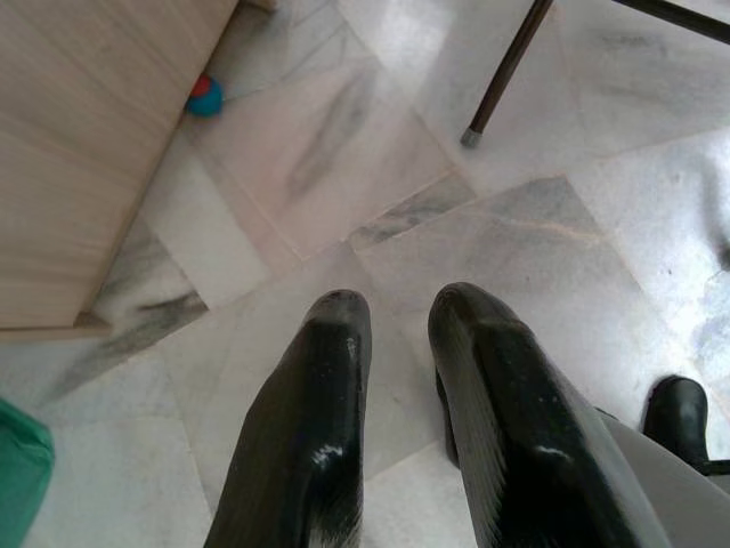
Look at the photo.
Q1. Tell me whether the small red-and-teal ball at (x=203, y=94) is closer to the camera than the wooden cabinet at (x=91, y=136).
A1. no

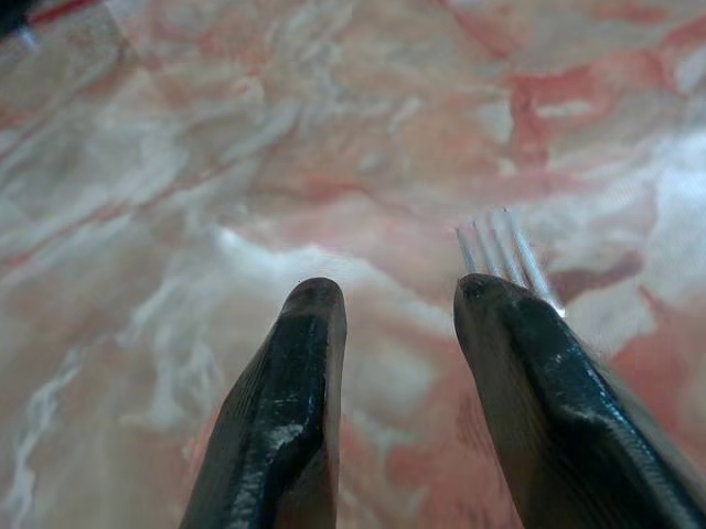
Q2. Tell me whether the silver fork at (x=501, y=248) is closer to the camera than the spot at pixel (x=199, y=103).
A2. yes

